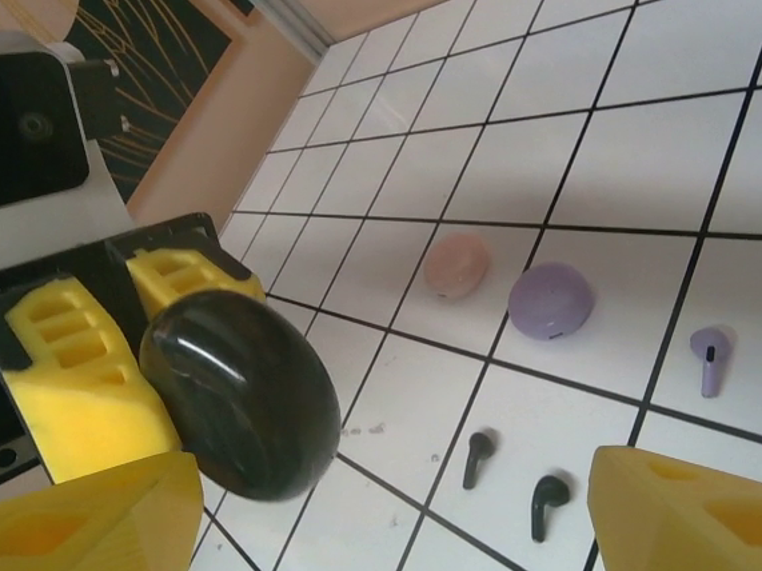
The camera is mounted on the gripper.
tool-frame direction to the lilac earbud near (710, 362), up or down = down
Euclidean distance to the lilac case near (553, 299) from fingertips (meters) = 0.234
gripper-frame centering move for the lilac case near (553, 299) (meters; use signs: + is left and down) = -0.096, 0.072
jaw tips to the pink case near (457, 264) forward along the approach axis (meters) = 0.273
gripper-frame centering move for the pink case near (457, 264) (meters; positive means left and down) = -0.050, 0.083
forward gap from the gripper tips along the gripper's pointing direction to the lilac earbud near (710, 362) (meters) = 0.133
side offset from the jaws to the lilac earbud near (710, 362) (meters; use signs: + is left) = -0.149
